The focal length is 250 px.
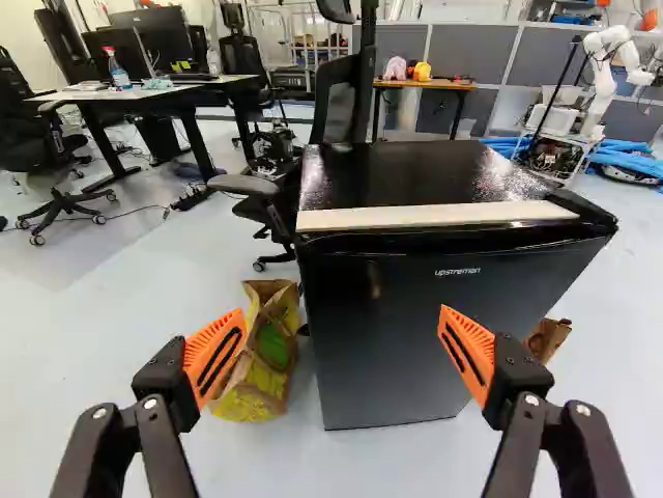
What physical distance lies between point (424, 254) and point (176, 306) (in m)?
1.31

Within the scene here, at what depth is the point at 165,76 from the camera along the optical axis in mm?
1712

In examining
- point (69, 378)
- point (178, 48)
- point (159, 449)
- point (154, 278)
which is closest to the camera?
point (159, 449)

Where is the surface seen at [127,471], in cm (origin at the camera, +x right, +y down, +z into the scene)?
(-66.4, 65.5, 73.0)

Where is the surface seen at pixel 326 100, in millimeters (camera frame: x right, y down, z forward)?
(-44, -456, 700)

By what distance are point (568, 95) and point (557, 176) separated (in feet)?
2.19

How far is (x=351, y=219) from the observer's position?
35.4cm

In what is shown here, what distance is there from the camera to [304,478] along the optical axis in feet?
2.41

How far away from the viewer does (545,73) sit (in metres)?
2.38

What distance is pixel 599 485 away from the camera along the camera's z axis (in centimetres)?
7.3

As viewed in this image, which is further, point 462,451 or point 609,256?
point 609,256

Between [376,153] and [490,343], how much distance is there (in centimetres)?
51.5

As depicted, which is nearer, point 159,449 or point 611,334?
point 159,449

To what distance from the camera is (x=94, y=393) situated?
2.983 ft

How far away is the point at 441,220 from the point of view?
351mm

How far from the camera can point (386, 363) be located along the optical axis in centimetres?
54.1

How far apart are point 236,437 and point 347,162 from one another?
3.034 ft

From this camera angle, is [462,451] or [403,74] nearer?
[462,451]

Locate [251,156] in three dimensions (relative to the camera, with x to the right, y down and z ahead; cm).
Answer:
(-87.5, -100.0, 236.6)

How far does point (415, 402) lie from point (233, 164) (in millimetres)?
2752

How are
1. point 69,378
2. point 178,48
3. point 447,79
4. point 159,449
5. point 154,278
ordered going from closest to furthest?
point 159,449
point 69,378
point 154,278
point 178,48
point 447,79

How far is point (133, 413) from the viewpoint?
0.10 meters

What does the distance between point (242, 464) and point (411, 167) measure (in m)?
0.98
